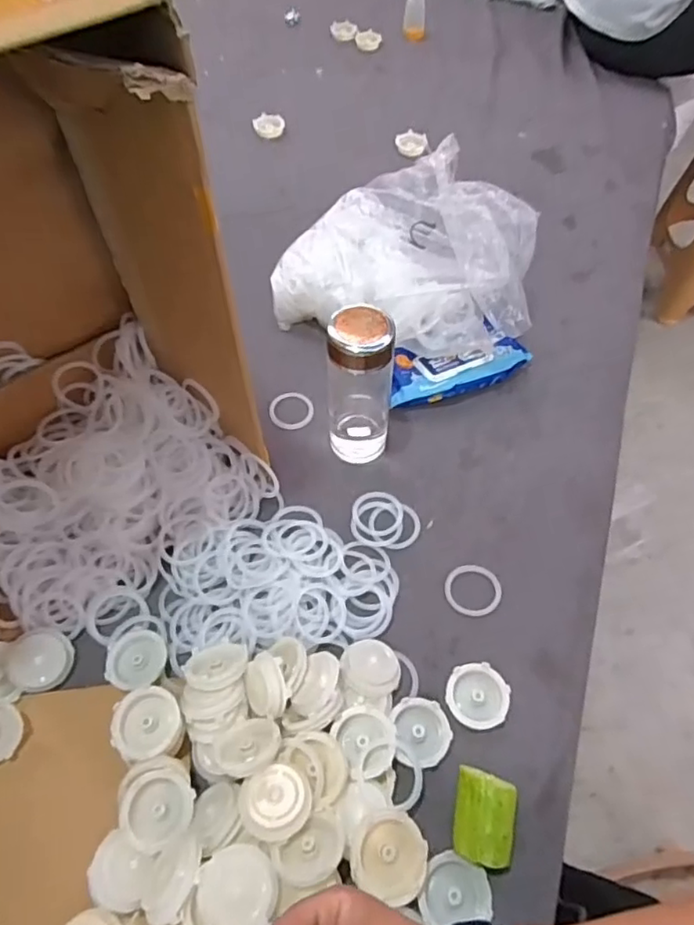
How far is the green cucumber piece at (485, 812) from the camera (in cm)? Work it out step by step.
Edges: (488, 773), (479, 866)
Actual span ≈ 7.9 cm
Span in pixels = √((488 − 479)² + (866 − 773)²) = 93 px
Focal length ≈ 600 px
Depth = focal length × actual span / span in pixels = 600 × 7.9 / 93 = 51.0 cm
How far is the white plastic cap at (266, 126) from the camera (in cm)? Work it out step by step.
Edges: (252, 125), (285, 125)
Actual span ≈ 6.4 cm
Span in pixels = 285 − 252 = 33 px
Depth = focal length × actual span / span in pixels = 600 × 6.4 / 33 = 116.4 cm
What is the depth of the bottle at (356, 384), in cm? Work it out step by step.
Edges: (360, 305), (360, 464)
Actual span ≈ 17.6 cm
Span in pixels = 464 − 305 = 159 px
Depth = focal length × actual span / span in pixels = 600 × 17.6 / 159 = 66.4 cm
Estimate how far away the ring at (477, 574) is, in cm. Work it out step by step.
Edges: (443, 591), (502, 591)
Actual span ≈ 6.3 cm
Span in pixels = 502 − 443 = 59 px
Depth = focal length × actual span / span in pixels = 600 × 6.3 / 59 = 64.1 cm
